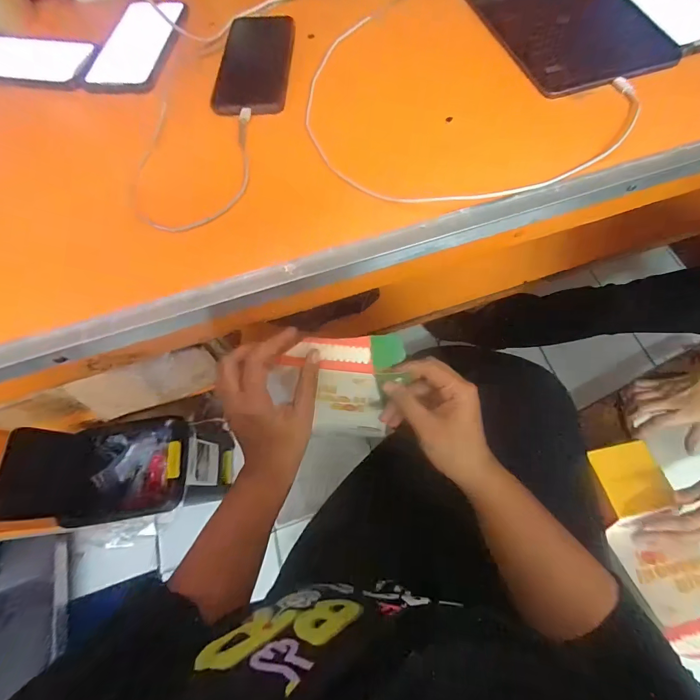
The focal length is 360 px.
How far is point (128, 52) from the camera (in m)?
0.436
